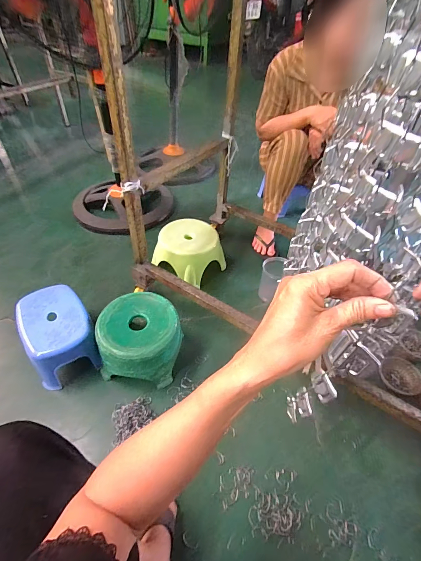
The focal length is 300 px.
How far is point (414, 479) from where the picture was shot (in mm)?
679

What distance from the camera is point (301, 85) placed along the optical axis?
1028mm

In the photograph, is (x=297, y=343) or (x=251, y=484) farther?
(x=251, y=484)

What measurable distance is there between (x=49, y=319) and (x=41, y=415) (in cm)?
23.6

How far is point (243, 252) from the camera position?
1244 mm

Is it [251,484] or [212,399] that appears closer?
[212,399]

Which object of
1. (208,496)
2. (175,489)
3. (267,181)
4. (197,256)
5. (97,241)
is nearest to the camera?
(175,489)

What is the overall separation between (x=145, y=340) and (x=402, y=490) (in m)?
0.679

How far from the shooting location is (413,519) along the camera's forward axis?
63.2 cm

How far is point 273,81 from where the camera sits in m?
1.030

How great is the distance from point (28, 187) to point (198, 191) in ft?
3.140

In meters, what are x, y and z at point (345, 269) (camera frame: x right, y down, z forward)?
(0.103, -0.008, 0.227)

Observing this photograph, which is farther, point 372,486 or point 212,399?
point 372,486

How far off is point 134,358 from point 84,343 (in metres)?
0.156

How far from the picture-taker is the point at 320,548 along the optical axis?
596 mm

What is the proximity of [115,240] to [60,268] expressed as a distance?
10.20 inches

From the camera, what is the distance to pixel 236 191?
1.593 meters

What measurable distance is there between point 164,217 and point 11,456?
1224 mm

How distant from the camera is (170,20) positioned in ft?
4.411

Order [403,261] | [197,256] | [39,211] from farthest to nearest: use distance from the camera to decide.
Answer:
[39,211], [197,256], [403,261]

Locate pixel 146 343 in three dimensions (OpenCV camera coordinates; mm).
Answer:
(-157, 153, 726)

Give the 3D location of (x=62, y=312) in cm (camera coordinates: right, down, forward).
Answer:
(-39.9, 8.6, 80.1)

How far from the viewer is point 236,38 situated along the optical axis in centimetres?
85.4
